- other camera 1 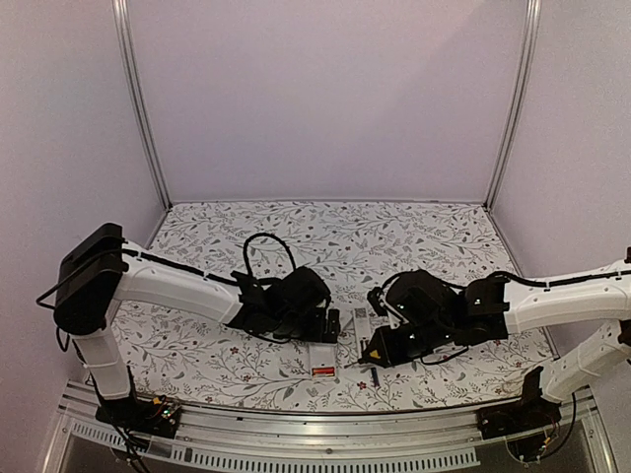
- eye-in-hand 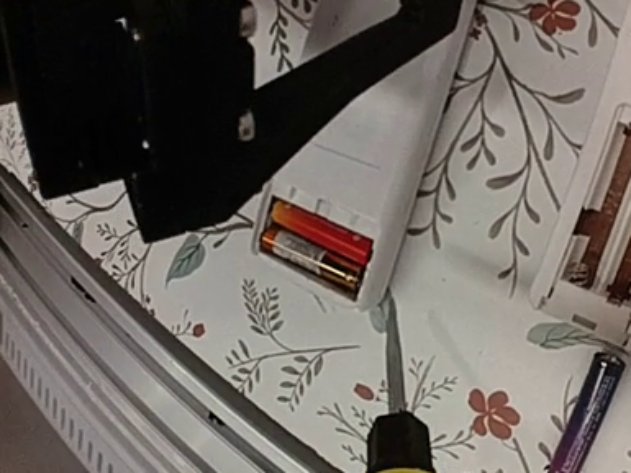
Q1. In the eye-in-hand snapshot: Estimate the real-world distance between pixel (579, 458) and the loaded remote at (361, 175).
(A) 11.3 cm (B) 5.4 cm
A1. A

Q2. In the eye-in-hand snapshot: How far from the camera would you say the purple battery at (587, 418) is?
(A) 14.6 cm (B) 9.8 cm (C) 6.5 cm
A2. A

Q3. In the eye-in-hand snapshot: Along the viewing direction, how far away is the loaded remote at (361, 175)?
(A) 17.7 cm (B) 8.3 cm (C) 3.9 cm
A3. A

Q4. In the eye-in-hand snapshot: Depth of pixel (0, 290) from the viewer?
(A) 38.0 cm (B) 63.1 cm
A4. A

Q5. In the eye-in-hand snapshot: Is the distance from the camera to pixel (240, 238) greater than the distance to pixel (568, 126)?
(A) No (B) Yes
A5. B

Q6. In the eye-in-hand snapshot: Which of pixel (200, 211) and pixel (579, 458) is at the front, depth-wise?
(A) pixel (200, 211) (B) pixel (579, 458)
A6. A

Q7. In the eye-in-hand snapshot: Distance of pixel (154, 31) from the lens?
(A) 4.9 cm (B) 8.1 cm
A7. B

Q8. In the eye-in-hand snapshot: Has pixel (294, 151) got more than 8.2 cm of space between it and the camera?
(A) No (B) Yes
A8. B

